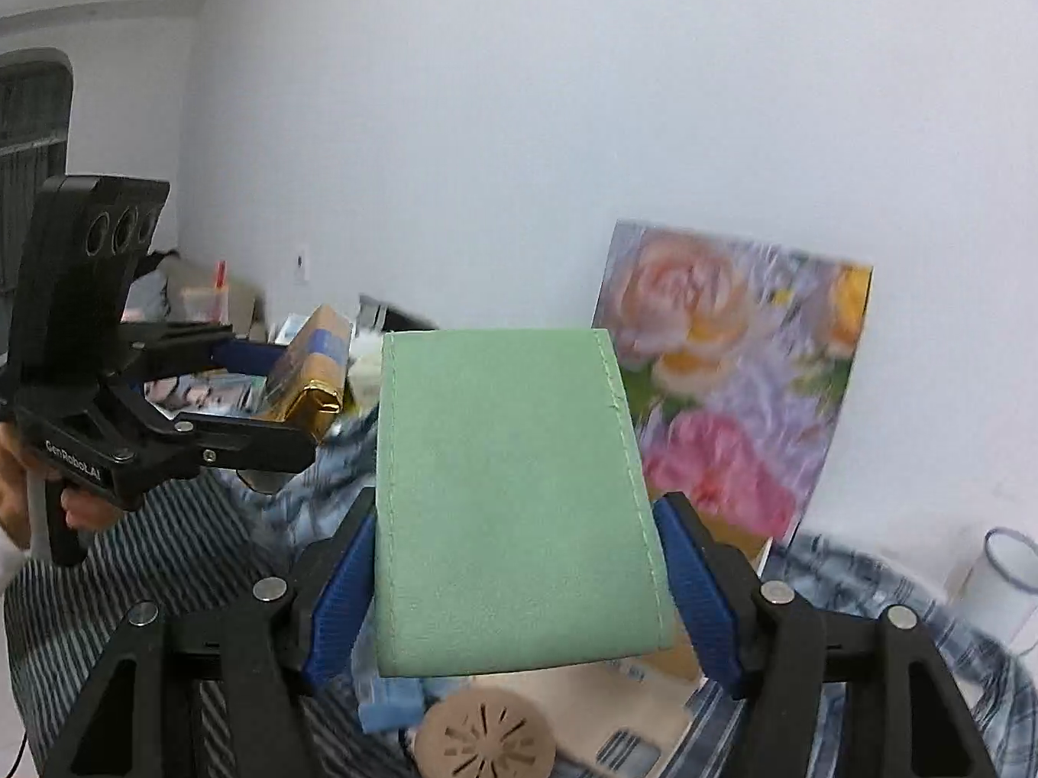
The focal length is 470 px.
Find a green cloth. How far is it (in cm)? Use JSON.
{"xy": [518, 545], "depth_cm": 10.5}
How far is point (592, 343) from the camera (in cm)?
13.6
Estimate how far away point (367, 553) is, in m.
0.10
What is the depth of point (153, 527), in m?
0.34
